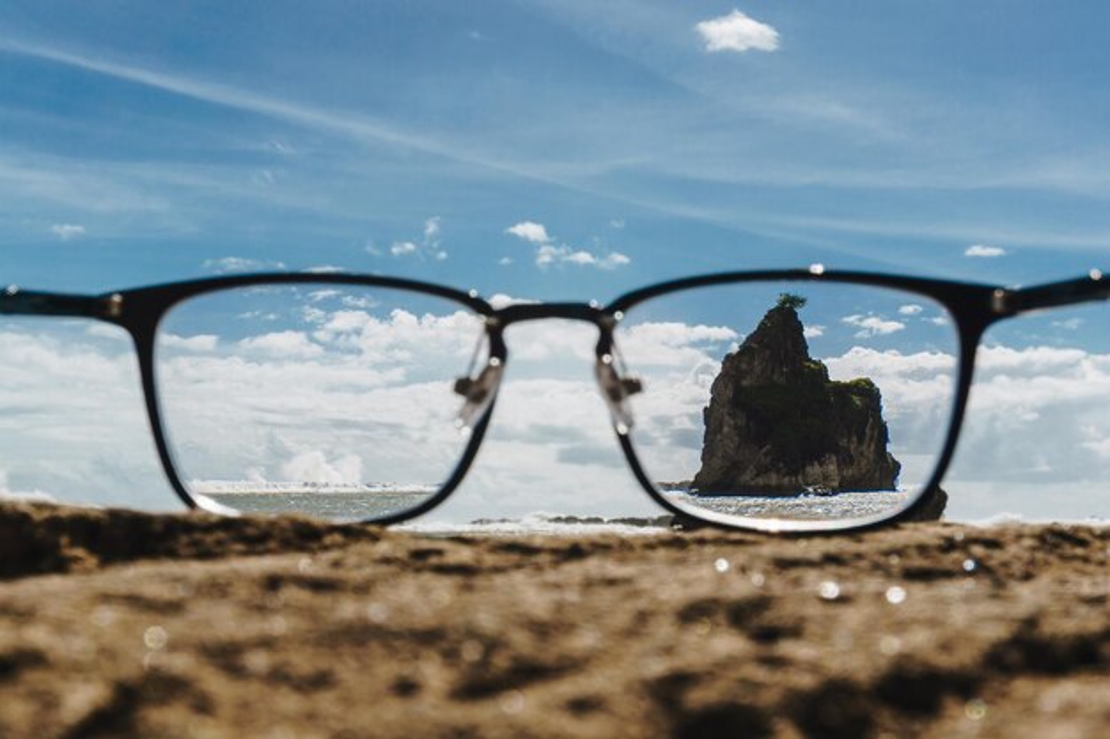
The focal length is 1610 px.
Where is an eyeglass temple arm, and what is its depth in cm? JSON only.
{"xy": [1054, 295], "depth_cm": 23.6}
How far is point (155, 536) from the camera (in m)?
0.183
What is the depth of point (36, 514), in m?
0.187
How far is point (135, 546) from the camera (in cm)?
18.2
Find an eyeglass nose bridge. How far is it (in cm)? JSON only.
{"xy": [541, 312], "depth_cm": 25.3}
